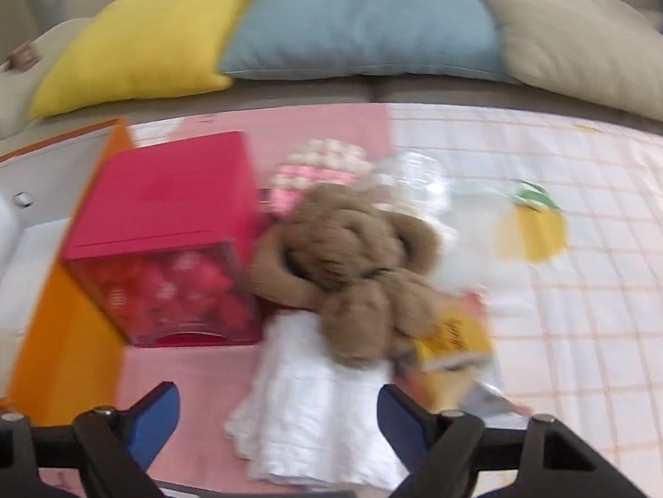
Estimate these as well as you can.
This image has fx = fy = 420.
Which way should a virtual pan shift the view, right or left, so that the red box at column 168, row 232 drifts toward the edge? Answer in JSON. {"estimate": "right"}
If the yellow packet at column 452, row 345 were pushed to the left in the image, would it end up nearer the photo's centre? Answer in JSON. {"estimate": "yes"}
